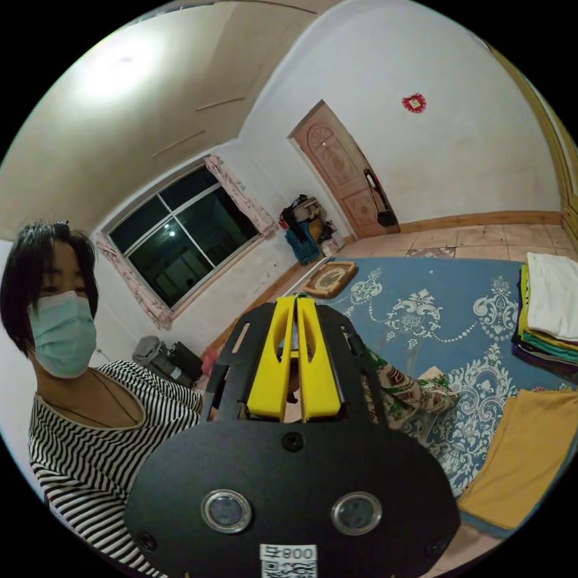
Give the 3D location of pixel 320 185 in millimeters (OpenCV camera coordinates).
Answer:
(637, -2137, 3391)

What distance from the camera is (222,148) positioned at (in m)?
3.599

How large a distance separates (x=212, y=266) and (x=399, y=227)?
154.70 inches

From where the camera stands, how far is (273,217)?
165.23 inches

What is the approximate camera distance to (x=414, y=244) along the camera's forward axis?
2.348 m

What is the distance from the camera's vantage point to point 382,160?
2218mm

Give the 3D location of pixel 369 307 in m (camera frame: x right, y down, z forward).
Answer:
(0.519, 0.112, 1.101)

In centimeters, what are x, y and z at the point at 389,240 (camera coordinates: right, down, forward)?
(178.9, -90.3, 291.9)

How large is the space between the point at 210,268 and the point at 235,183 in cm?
204.6

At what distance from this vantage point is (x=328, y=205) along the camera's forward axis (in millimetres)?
3598

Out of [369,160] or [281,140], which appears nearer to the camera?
[369,160]

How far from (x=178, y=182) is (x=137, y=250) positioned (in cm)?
182.3

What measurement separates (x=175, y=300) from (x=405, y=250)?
178.29 inches

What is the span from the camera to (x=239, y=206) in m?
3.845

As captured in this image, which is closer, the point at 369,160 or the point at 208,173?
the point at 369,160

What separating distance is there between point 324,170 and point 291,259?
2.167 meters

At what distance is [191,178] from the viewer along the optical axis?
3.620 metres

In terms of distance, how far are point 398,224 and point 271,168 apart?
309.0 centimetres

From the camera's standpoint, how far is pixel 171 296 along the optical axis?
3.585m

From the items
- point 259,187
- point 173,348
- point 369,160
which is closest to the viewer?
point 369,160

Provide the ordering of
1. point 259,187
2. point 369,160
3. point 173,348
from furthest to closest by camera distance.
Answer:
point 259,187 → point 173,348 → point 369,160

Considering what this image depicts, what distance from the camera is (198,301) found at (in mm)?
3579

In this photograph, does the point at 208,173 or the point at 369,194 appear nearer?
the point at 369,194
